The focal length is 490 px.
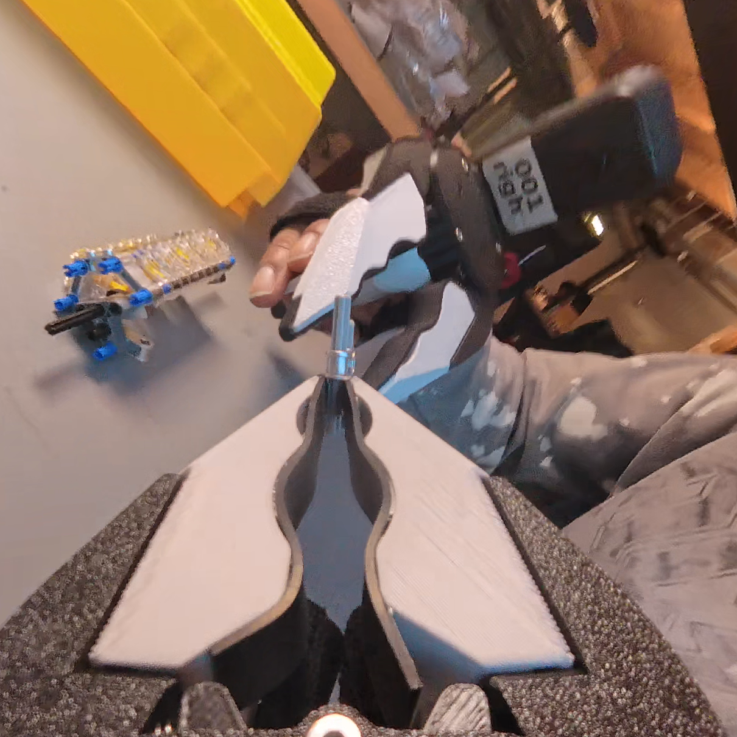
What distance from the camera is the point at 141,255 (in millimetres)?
206

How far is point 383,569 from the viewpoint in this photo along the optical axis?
7.4cm

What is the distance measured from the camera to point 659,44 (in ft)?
17.832

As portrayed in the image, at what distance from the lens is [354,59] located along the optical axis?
23.66 inches

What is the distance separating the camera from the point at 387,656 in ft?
0.222

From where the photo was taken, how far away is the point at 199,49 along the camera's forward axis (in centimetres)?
32.9

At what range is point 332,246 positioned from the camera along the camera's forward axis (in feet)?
0.588

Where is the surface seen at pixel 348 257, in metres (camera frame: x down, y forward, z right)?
(-0.037, 0.178, -0.008)

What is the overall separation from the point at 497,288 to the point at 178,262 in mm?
156

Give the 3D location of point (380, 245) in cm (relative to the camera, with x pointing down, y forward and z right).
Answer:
(-4.5, 19.5, 0.4)

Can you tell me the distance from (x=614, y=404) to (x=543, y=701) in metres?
0.431

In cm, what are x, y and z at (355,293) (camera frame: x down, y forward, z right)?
(-2.4, 17.4, -0.5)

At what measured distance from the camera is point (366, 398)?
0.123 m

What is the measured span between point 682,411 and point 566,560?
410mm

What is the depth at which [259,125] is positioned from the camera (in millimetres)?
352
